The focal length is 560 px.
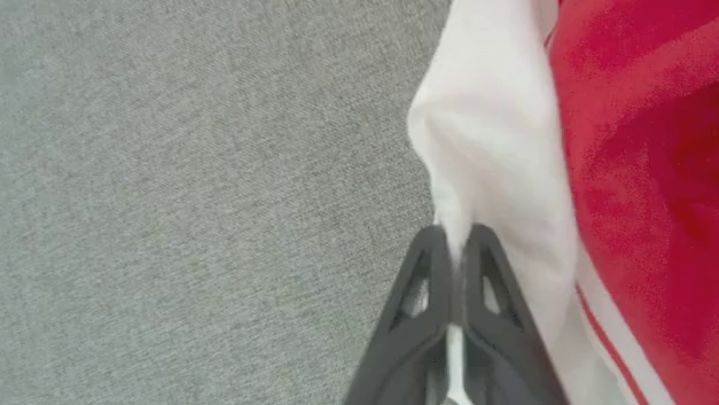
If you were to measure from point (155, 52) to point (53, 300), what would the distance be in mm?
90

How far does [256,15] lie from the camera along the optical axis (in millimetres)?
182

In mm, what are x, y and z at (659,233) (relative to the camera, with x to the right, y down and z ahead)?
(59, 7, 103)

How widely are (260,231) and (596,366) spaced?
0.10 metres

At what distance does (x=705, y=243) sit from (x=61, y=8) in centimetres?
22.1

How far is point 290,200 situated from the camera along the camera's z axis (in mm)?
177

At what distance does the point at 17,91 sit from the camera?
0.734 ft

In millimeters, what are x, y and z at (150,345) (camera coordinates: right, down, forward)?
(-63, 44, 194)

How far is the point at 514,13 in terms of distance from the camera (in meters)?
0.12

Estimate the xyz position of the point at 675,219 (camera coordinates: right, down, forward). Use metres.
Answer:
(0.064, 0.004, 0.105)

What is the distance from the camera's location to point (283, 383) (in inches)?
6.82

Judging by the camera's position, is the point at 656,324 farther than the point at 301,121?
No

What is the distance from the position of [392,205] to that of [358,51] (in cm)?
4.8

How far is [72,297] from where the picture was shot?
209mm

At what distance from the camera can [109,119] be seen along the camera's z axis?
205mm

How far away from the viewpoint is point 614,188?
0.10m

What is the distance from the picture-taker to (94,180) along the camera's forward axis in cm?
20.8

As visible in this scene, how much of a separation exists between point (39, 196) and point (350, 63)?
0.12 m

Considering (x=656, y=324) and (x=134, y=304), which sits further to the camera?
(x=134, y=304)

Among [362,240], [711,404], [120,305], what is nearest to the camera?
[711,404]

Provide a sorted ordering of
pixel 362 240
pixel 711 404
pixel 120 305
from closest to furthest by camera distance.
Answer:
pixel 711 404
pixel 362 240
pixel 120 305

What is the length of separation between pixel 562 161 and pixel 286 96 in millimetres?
96

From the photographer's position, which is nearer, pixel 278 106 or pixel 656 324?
pixel 656 324
